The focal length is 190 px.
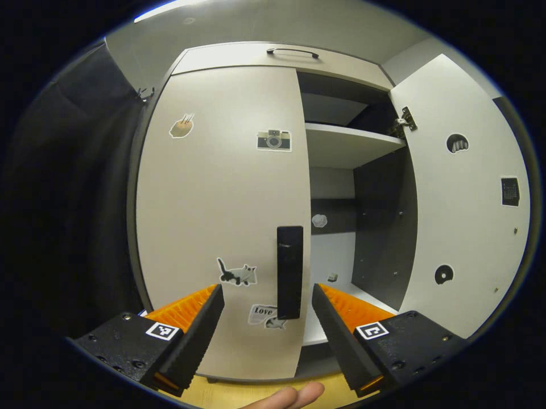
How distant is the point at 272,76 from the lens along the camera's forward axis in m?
0.25

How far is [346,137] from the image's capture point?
302mm

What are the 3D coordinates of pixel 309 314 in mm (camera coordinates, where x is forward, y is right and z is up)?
(371, 93, -311)

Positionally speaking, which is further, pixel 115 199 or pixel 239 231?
pixel 115 199

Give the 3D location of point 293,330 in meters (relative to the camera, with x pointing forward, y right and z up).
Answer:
(0.226, 0.035, -0.232)

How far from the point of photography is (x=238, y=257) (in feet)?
0.73

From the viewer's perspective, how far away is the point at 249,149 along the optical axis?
23.0 cm

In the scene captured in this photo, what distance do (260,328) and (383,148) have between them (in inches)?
18.17

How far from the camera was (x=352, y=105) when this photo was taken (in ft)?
1.30

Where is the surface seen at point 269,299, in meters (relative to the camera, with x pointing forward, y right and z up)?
(0.224, -0.004, -0.152)

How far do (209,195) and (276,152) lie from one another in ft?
0.35

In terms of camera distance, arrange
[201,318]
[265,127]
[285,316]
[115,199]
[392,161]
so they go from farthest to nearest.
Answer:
[115,199] > [392,161] > [265,127] > [285,316] > [201,318]

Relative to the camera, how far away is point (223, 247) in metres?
0.22

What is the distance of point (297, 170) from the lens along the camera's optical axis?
235 mm

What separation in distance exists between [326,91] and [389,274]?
0.52 m

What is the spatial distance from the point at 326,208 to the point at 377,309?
1.582ft

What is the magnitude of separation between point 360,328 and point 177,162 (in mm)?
271

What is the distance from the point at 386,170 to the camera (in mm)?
376

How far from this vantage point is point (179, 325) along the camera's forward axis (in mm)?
73

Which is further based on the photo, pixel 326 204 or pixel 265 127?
pixel 326 204

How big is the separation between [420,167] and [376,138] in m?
0.11

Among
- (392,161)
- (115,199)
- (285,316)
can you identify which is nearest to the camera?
(285,316)

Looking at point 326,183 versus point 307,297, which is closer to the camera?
point 307,297
